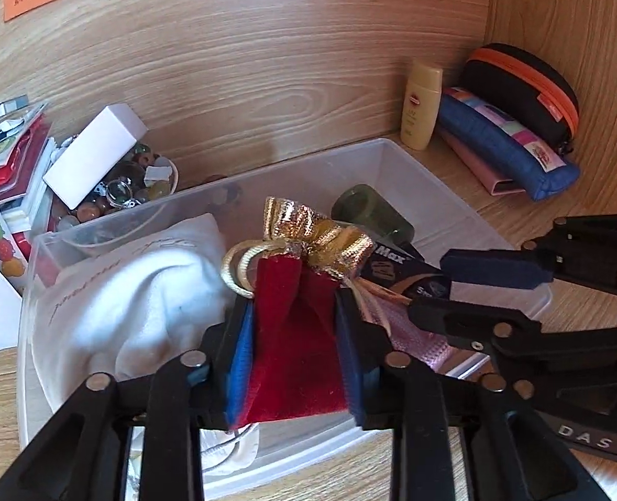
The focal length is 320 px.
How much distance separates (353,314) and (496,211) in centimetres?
25.4

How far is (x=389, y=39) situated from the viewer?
27.9 centimetres

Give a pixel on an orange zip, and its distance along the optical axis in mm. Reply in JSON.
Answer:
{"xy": [519, 69], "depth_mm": 247}

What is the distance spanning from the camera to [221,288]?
0.118 m

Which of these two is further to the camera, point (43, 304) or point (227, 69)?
point (227, 69)

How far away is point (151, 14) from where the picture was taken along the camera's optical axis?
0.175 m

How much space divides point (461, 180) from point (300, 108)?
0.607 ft

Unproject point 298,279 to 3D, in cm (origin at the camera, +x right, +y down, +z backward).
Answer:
(-0.4, 1.0, -11.6)

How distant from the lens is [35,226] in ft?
0.505

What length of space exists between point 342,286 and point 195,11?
235 mm

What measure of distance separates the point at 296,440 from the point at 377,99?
33.7 cm

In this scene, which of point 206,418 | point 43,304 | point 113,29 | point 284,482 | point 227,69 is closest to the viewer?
point 206,418

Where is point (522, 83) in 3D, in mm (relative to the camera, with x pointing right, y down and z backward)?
(229, -167, -248)

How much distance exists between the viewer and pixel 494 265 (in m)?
0.135

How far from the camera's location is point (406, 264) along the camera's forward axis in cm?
15.4

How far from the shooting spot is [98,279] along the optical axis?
0.318ft

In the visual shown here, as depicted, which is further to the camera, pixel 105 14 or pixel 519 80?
pixel 519 80

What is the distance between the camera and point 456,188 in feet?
0.989

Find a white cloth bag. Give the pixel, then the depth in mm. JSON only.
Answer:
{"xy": [129, 298], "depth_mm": 95}

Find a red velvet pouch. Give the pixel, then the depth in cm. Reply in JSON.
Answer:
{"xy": [297, 351], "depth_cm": 11.3}
